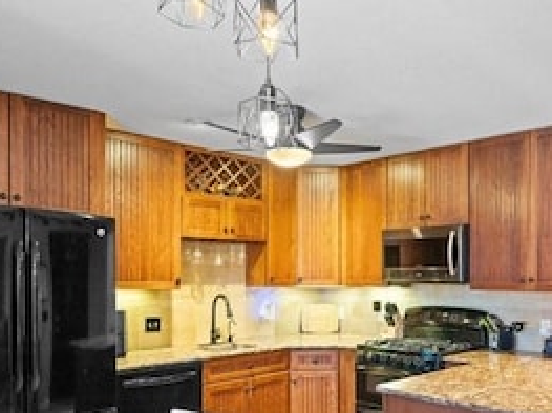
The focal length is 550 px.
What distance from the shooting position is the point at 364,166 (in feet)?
15.2

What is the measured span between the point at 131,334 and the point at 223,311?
79 cm

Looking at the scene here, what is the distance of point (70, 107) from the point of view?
11.2ft

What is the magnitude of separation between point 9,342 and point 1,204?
70cm

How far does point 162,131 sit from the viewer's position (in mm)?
3891

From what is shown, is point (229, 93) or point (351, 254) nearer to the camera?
point (229, 93)

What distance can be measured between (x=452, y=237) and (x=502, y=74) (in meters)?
1.54

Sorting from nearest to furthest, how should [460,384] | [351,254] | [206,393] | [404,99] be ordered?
1. [460,384]
2. [404,99]
3. [206,393]
4. [351,254]

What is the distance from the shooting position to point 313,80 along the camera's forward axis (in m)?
2.77

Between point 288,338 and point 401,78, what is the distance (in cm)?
276

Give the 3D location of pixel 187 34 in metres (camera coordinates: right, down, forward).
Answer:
(-0.31, -0.65, 2.36)

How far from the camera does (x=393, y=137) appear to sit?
3813mm

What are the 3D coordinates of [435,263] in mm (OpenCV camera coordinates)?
(1200, 425, 3943)

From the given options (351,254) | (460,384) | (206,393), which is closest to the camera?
(460,384)

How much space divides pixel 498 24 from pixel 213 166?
2.74m

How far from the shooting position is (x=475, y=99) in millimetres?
2950

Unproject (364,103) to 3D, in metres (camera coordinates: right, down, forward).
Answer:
(0.51, -0.55, 3.09)

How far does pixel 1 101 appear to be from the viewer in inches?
125

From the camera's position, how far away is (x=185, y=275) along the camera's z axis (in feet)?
14.7

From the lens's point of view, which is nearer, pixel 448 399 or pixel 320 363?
pixel 448 399

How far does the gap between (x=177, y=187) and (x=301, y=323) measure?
68.9 inches

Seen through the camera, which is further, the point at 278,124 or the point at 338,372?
the point at 338,372

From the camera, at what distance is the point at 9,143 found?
3.18m
